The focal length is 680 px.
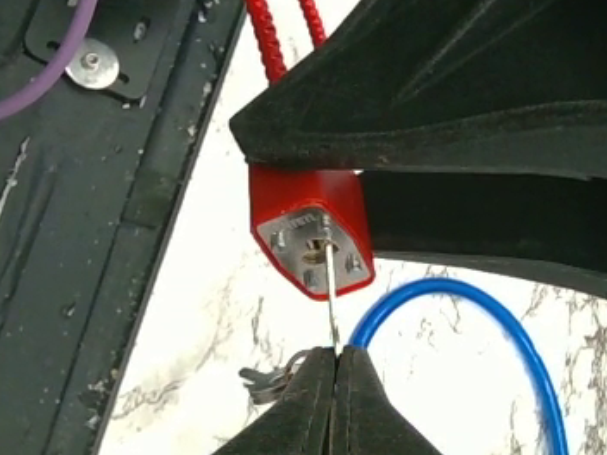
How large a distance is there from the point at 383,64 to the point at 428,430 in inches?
15.40

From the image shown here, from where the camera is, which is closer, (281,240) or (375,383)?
(375,383)

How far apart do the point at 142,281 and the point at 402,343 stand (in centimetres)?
18.6

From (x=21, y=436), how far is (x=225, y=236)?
6.24 inches

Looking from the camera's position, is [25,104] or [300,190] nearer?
[300,190]

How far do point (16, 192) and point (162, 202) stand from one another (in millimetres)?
81

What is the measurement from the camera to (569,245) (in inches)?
5.57

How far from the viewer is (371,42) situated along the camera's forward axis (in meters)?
0.136

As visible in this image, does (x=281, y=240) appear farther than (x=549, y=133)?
Yes

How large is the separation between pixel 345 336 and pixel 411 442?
0.372 metres

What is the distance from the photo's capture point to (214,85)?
45.1 centimetres

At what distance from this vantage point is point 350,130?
130mm

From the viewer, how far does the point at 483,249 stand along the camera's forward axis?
15.0cm

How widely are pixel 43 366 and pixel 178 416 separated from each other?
0.079 metres

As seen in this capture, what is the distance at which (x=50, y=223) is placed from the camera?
1.267 feet

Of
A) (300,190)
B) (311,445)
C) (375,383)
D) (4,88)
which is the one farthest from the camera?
(4,88)

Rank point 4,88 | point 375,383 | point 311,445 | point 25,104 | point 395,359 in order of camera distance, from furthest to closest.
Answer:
point 395,359, point 4,88, point 25,104, point 375,383, point 311,445

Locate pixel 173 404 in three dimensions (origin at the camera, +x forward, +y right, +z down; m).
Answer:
(0.398, -0.075, 0.103)

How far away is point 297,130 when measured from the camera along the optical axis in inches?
5.39

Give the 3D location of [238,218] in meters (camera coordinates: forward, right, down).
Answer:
(0.436, -0.040, -0.005)

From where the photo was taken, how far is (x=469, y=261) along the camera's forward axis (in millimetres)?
153

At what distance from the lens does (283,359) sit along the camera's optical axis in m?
0.433

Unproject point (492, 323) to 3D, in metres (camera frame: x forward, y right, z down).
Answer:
(0.517, 0.148, 0.075)
